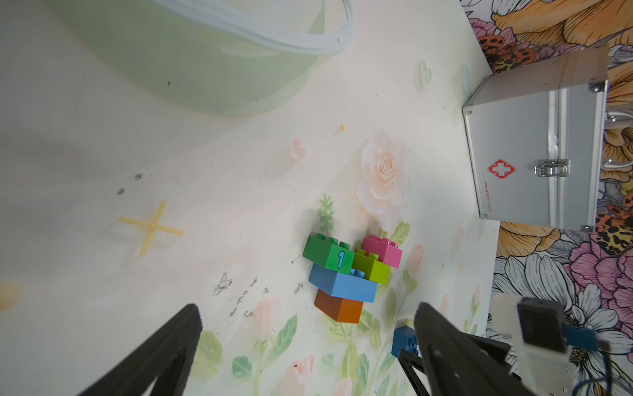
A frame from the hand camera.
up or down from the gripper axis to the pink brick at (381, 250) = Down
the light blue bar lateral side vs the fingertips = Right
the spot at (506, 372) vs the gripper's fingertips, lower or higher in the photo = Lower
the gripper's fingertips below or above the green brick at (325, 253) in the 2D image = Below
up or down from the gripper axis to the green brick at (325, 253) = Down
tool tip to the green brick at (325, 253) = 93 mm
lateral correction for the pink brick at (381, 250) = Right
